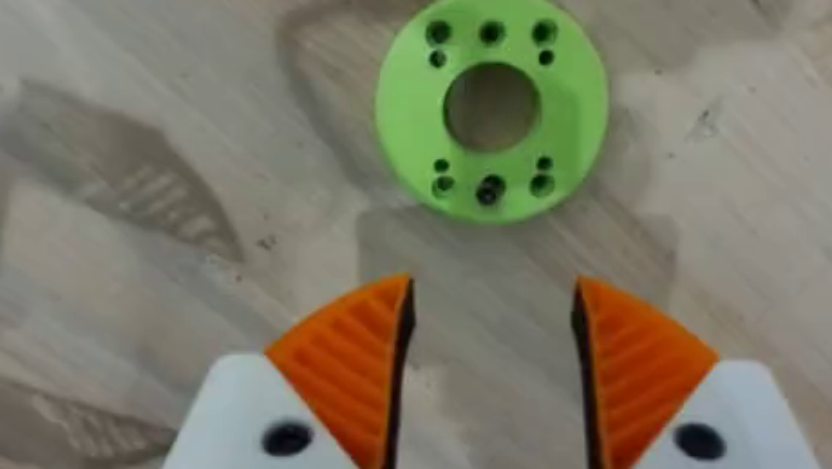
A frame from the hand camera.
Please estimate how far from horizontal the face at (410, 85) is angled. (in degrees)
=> 3 degrees.
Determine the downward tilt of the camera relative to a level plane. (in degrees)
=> 70 degrees.
